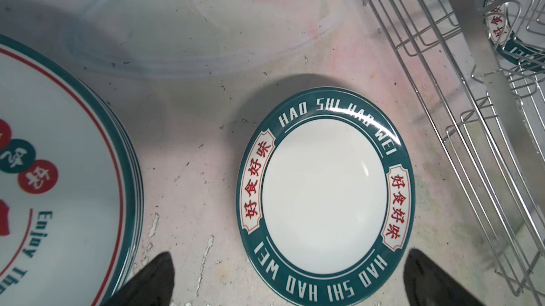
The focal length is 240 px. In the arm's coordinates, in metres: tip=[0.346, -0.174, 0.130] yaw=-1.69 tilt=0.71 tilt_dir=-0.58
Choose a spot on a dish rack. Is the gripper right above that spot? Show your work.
Dish rack: pixel (467, 15)
Spot straight below the gripper: (242, 215)
Offset right in the image ≈ 0.140 m
Offset up in the image ≈ 0.133 m
Image right, in the arm's axes = (cos(yaw), sin(yaw)) = (cos(-1.69), sin(-1.69)) = (-0.119, -0.993)
Image up, in the arm's axes = (-sin(yaw), cos(yaw)) = (0.993, -0.119)
Move = offset right × image right + offset up × image up = 0.140 × (-0.119, -0.993) + 0.133 × (0.993, -0.119) = (0.115, -0.155) m
Goal = tip + move = (0.346, -0.174) + (0.115, -0.155) = (0.461, -0.329) m
Length of the move = √(0.115² + (-0.155)²) = 0.193 m
Lined up (within 0.02 m)? 0.193 ≥ 0.02, so no
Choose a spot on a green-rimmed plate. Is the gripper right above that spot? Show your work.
Green-rimmed plate: pixel (325, 199)
Spot straight below the gripper: (242, 215)
Offset right in the image ≈ 0.086 m
Offset up in the image ≈ 0.003 m
Image right, in the arm's axes = (cos(yaw), sin(yaw)) = (cos(-1.69), sin(-1.69)) = (-0.119, -0.993)
Image up, in the arm's axes = (-sin(yaw), cos(yaw)) = (0.993, -0.119)
Move = offset right × image right + offset up × image up = 0.086 × (-0.119, -0.993) + 0.003 × (0.993, -0.119) = (-0.007, -0.086) m
Goal = tip + move = (0.346, -0.174) + (-0.007, -0.086) = (0.339, -0.260) m
Length of the move = √((-0.007)² + (-0.086)²) = 0.086 m
Lined up (within 0.02 m)? 0.086 ≥ 0.02, so no
